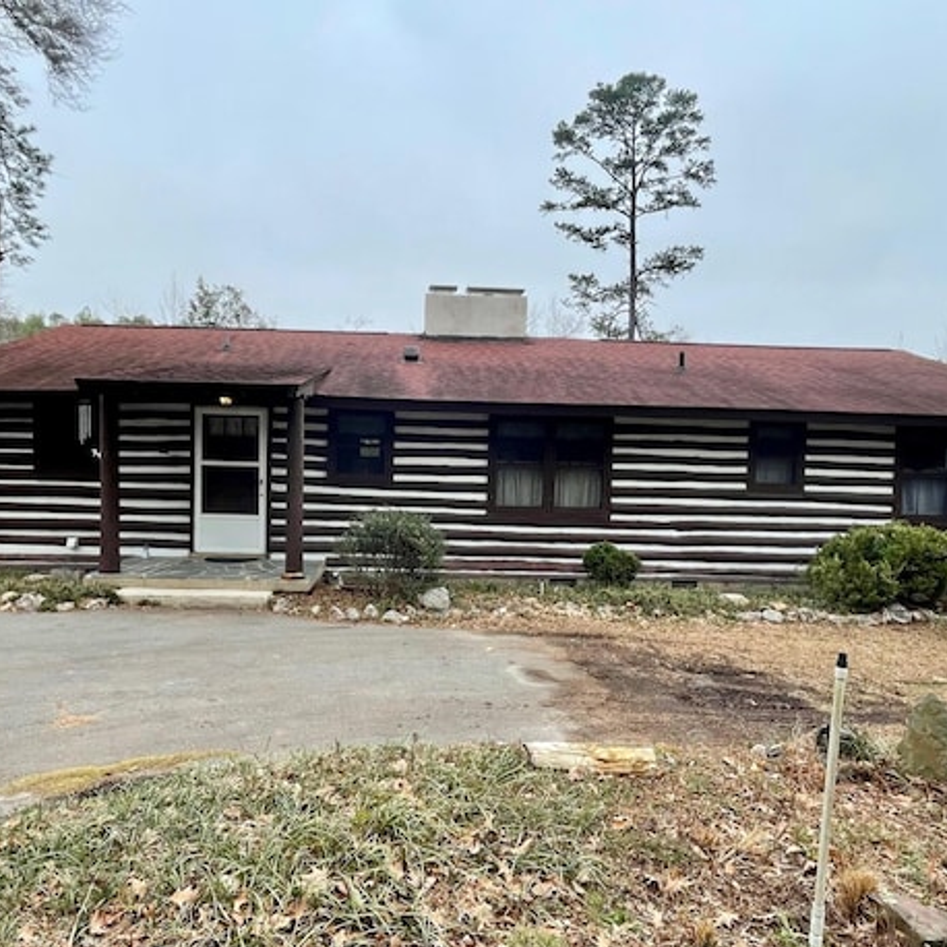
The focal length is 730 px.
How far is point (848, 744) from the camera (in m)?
3.97
